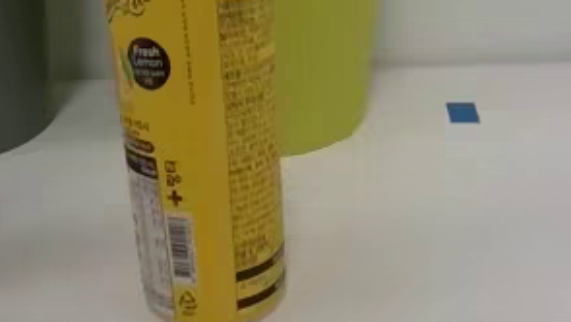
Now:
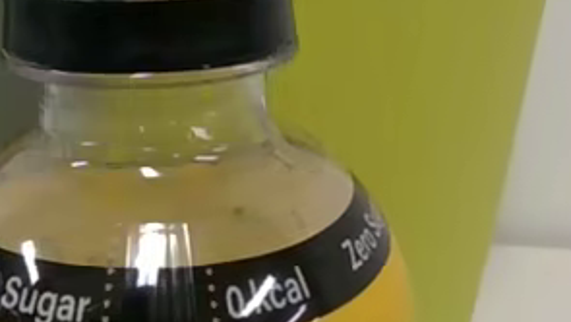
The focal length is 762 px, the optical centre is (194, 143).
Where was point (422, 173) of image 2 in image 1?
out of view
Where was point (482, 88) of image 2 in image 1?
out of view
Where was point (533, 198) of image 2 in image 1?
[417, 34]
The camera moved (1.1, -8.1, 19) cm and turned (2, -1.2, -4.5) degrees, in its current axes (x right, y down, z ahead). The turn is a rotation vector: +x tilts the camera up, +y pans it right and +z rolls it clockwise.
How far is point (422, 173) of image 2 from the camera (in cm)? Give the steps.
Match in image 1: out of view, so can't triangulate
Estimated depth ≈ 24.6 cm
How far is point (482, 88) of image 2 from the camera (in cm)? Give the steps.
Match in image 1: out of view, so can't triangulate
Estimated depth ≈ 24.3 cm
